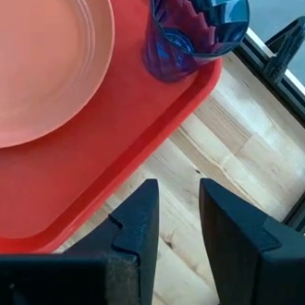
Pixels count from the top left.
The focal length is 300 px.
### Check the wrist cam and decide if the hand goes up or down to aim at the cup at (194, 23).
Up

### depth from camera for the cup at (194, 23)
About 314 millimetres

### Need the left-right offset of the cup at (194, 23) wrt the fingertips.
Right 32 millimetres

